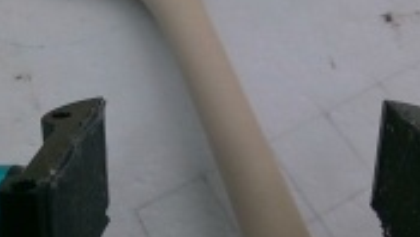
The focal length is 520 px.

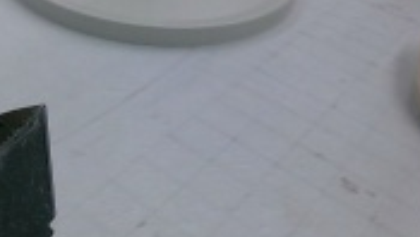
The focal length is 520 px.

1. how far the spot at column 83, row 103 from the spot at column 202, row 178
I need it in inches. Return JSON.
{"value_in": 2.8}
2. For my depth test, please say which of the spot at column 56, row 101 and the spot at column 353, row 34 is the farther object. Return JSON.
{"value": "spot at column 353, row 34"}
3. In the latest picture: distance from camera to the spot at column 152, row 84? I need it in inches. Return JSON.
{"value_in": 10.8}
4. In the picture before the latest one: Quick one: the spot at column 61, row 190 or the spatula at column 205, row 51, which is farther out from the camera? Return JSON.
{"value": "spatula at column 205, row 51"}
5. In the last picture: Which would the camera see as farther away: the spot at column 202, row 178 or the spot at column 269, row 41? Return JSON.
{"value": "spot at column 269, row 41"}
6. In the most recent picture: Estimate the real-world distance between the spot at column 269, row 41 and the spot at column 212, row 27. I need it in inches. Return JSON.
{"value_in": 1.6}
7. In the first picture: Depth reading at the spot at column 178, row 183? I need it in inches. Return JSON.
{"value_in": 5.4}
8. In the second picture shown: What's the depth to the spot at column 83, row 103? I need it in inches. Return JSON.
{"value_in": 10.0}
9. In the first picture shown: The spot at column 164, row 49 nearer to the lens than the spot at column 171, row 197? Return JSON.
{"value": false}
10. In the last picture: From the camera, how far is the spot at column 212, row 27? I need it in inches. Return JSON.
{"value_in": 12.0}
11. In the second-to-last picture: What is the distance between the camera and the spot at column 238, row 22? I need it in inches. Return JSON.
{"value_in": 6.5}
